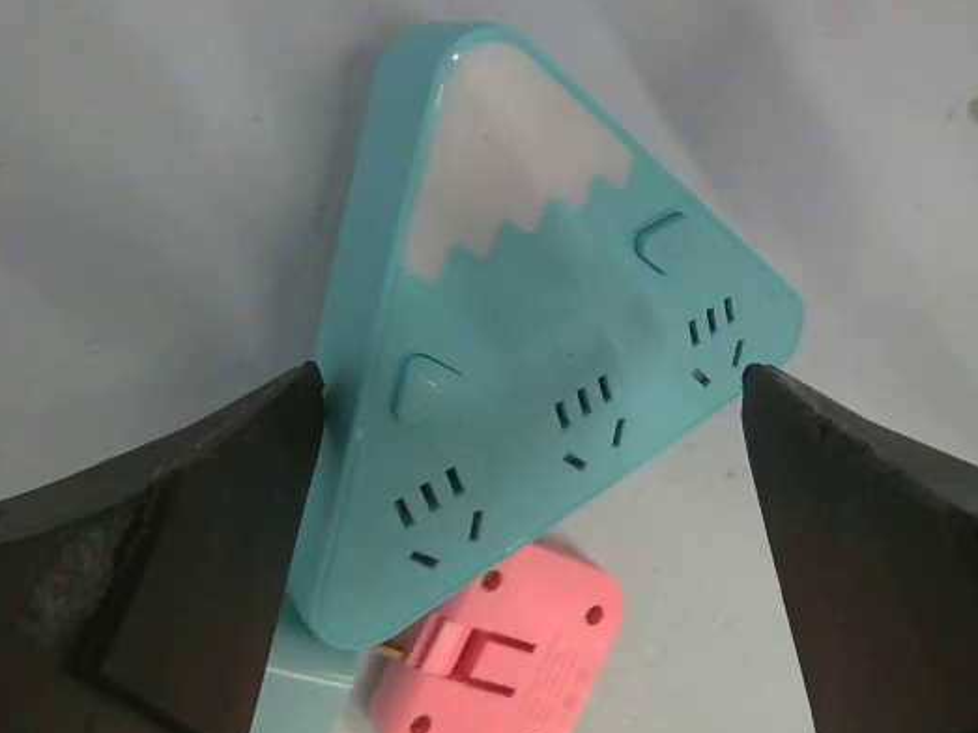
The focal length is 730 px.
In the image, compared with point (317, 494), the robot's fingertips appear higher.
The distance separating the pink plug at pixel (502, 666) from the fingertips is 3.6 inches.
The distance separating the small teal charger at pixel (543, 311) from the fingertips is 0.8 inches.
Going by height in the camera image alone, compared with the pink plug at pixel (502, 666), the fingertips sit higher.
